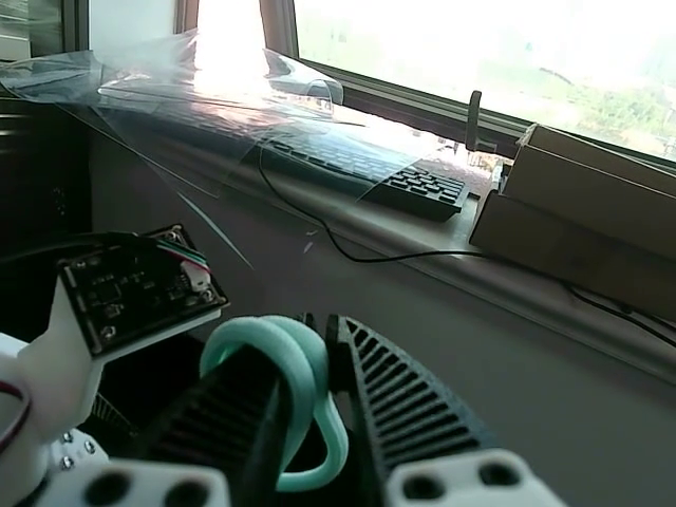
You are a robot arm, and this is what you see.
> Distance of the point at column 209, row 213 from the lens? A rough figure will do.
47 centimetres
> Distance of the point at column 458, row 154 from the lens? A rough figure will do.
53 centimetres
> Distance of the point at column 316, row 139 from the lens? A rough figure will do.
46 centimetres
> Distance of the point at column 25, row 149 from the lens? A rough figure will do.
56 centimetres
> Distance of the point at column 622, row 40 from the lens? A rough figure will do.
52 centimetres
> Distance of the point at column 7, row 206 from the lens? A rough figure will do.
58 centimetres
